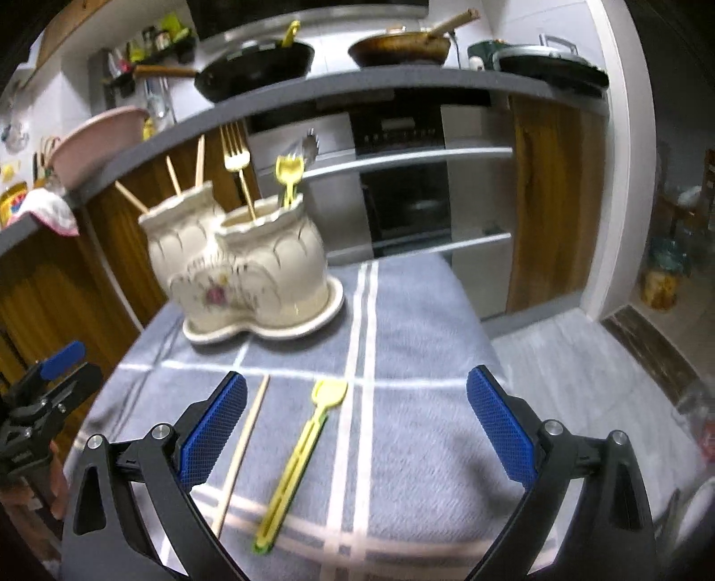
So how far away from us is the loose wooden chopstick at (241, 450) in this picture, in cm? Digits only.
16.0
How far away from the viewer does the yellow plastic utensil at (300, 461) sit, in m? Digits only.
0.145
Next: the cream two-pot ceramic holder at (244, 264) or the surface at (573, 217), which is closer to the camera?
cream two-pot ceramic holder at (244, 264)
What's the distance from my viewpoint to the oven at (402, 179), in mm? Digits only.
531
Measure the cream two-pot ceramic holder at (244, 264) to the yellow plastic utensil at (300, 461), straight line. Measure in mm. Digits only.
144
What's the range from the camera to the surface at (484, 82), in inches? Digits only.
15.9
